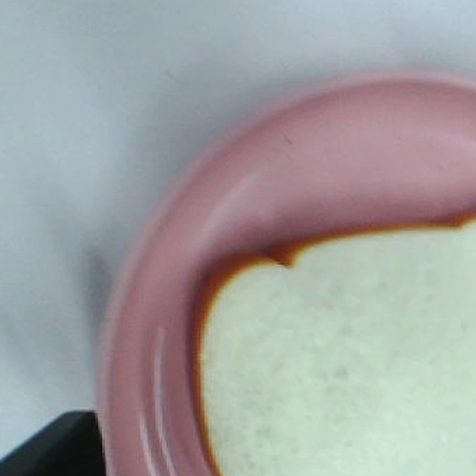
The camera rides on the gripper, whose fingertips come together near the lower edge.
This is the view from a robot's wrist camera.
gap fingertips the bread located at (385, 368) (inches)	4
